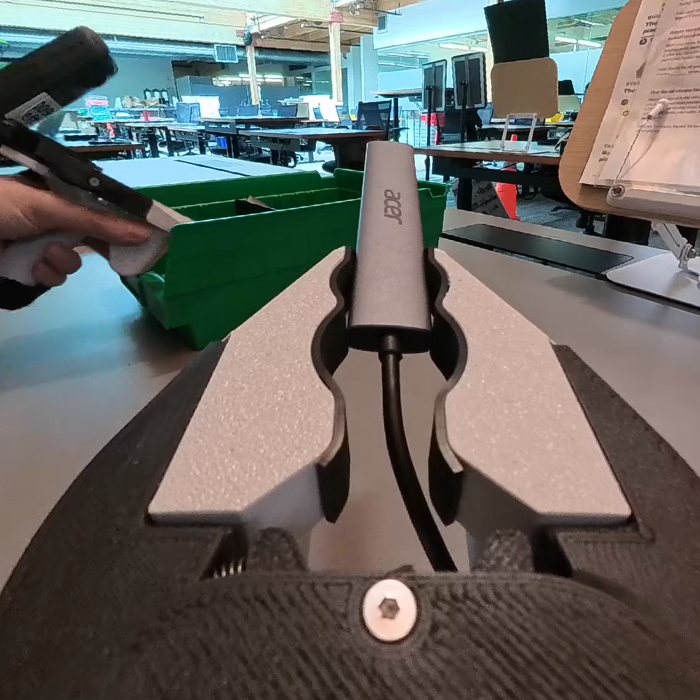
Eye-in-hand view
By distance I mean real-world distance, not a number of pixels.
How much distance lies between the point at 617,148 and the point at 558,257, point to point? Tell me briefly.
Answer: approx 173 millimetres
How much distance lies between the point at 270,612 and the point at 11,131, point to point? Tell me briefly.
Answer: approx 362 millimetres
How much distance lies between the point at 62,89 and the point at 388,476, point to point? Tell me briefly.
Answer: approx 339 millimetres
